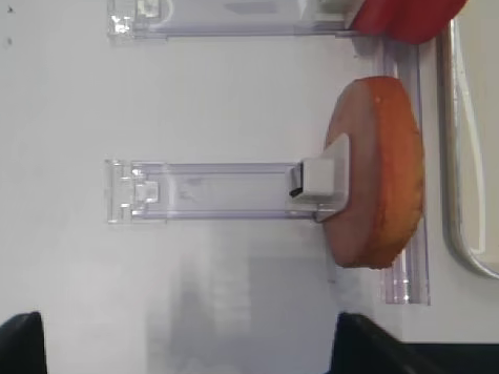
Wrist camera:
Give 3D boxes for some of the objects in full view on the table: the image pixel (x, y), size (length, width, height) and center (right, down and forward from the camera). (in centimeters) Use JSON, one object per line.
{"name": "clear plastic holder", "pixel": [315, 188], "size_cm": [13.0, 3.7, 5.4], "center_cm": [-1.8, -0.1, 28.7]}

